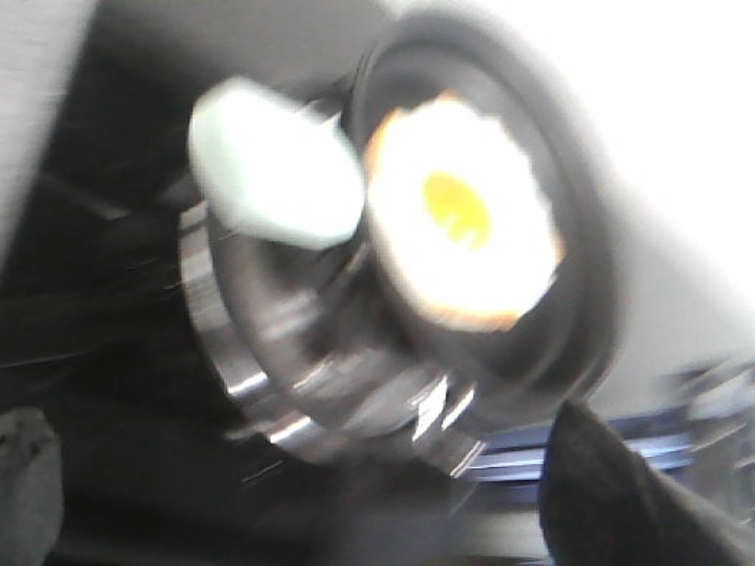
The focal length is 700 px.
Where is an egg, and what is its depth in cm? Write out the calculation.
Location: (470, 247)
Edges: (411, 111), (508, 329)
Size in the image = sqrt((508 - 411)^2 + (329 - 111)^2) = 239 px
Actual size ≈ 9.9 cm
Distance = focal length * actual size / size in the image = 700 * 9.9 / 239 = 29.0 cm
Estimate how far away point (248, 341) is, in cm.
26.3
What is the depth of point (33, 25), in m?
0.261
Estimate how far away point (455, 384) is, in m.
0.264
